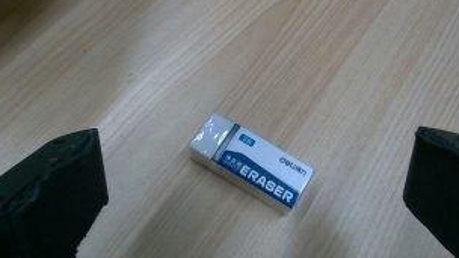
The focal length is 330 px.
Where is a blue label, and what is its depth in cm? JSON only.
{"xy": [233, 160], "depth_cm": 11.4}
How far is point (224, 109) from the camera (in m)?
0.13
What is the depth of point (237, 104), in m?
0.14
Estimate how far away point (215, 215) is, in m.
0.12
